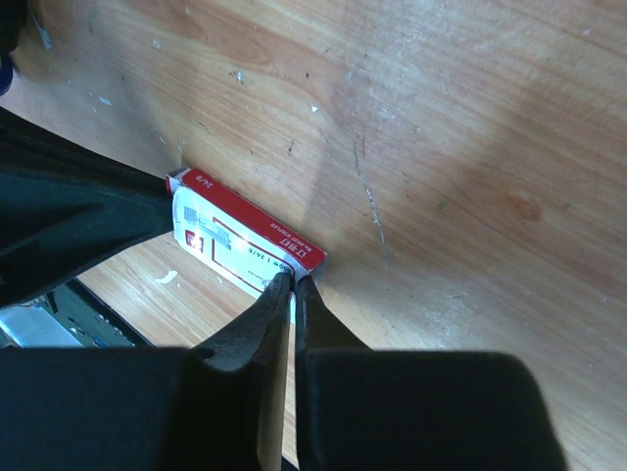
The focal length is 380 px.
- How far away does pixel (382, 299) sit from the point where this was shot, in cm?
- 14.0 centimeters
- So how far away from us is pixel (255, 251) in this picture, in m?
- 0.150 meters
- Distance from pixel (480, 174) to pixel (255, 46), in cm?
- 7.5 centimeters
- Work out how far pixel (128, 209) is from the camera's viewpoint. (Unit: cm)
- 15.5 centimeters
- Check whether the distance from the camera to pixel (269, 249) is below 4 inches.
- no
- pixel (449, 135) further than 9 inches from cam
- no
